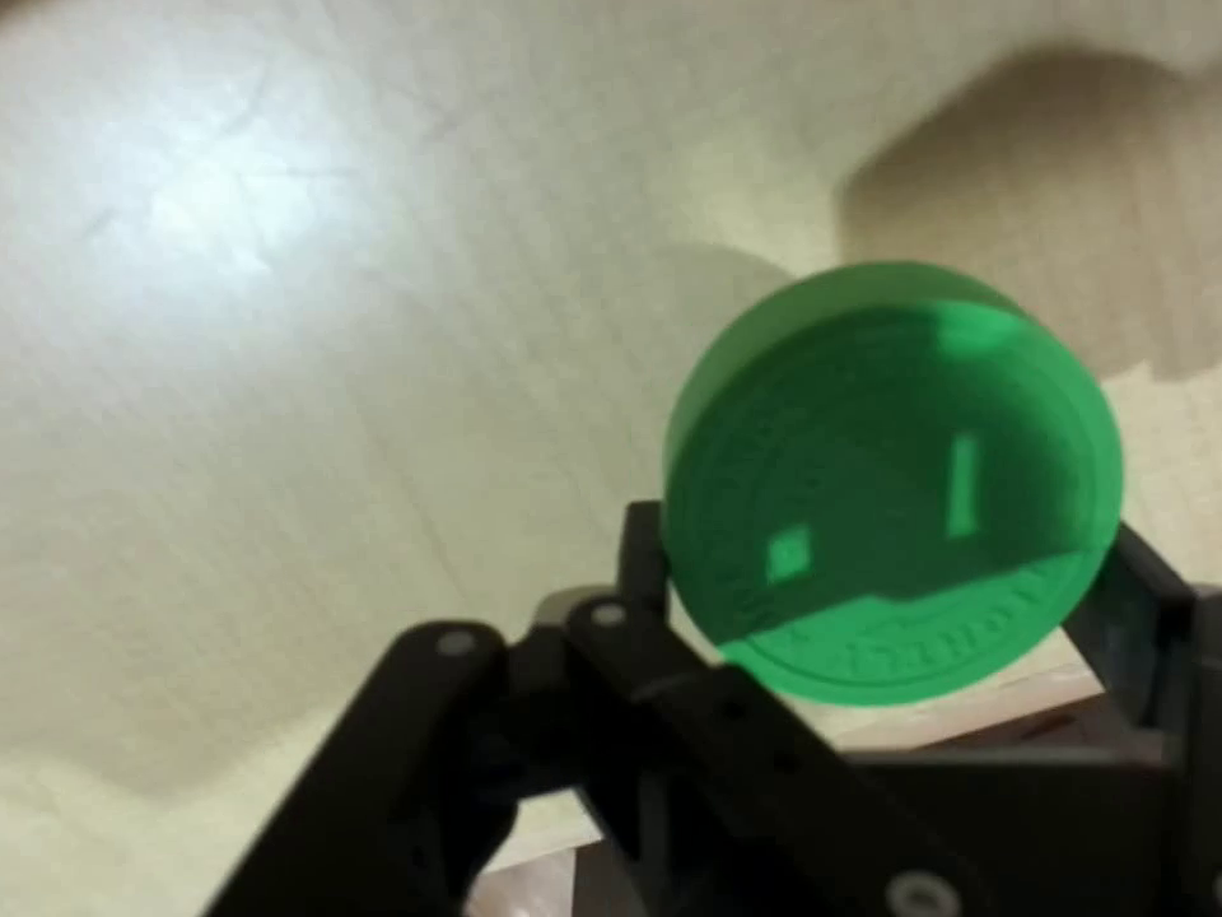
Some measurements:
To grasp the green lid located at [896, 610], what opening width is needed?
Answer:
0.07 meters
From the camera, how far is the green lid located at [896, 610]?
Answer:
0.15 meters
